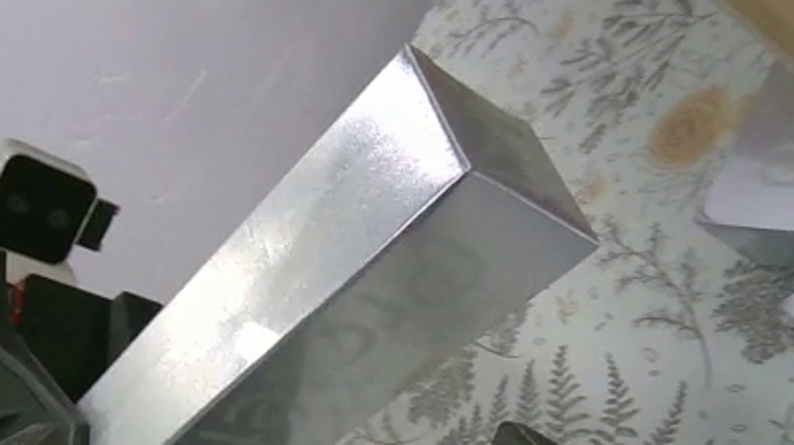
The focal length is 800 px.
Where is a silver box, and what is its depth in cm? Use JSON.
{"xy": [426, 217], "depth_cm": 14.0}
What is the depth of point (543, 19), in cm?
50.5
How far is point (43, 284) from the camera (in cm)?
32.2
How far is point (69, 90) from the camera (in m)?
0.688
